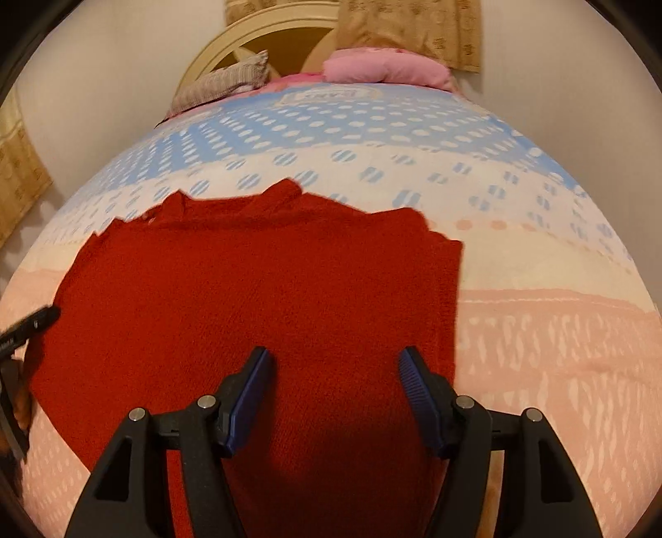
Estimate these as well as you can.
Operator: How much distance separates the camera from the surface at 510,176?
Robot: The camera is 9.8in from the surface at 510,176.
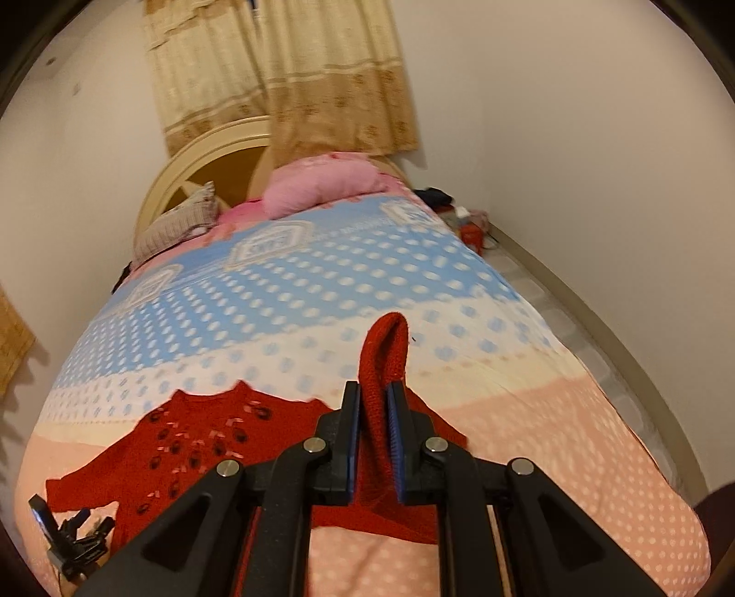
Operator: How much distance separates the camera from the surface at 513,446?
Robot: The camera is 11.5in from the surface at 513,446.
